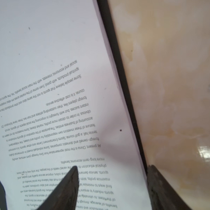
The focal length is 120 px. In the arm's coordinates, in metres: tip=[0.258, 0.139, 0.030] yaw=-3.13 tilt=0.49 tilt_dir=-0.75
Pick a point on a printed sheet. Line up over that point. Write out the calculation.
Printed sheet: pixel (36, 54)
Spot straight below the gripper: (118, 160)
Offset right in the picture ≈ -0.087 m
Offset up in the picture ≈ 0.096 m
Picture right, in the arm's axes = (cos(yaw), sin(yaw)) = (cos(-3.13), sin(-3.13)) = (-1.000, -0.012)
Picture up, in the arm's axes = (-sin(yaw), cos(yaw)) = (0.012, -1.000)
Move = offset right * picture right + offset up * picture up = -0.087 * (-1.000, -0.012) + 0.096 * (0.012, -1.000) = (0.088, -0.095) m
Goal = tip + move = (0.258, 0.139) + (0.088, -0.095) = (0.346, 0.044) m
Length of the move = sqrt(0.088^2 + (-0.095)^2) = 0.129 m
Lined up already (within 0.02 m)? 0.129 >= 0.02, so no
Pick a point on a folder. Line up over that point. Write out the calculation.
Folder: pixel (111, 36)
Spot straight below the gripper: (118, 160)
Offset right in the picture ≈ -0.007 m
Offset up in the picture ≈ 0.103 m
Picture right, in the arm's axes = (cos(yaw), sin(yaw)) = (cos(-3.13), sin(-3.13)) = (-1.000, -0.012)
Picture up, in the arm's axes = (-sin(yaw), cos(yaw)) = (0.012, -1.000)
Move = offset right * picture right + offset up * picture up = -0.007 * (-1.000, -0.012) + 0.103 * (0.012, -1.000) = (0.008, -0.103) m
Goal = tip + move = (0.258, 0.139) + (0.008, -0.103) = (0.266, 0.036) m
Length of the move = sqrt(0.008^2 + (-0.103)^2) = 0.103 m
Lined up already (within 0.02 m)? 0.103 >= 0.02, so no
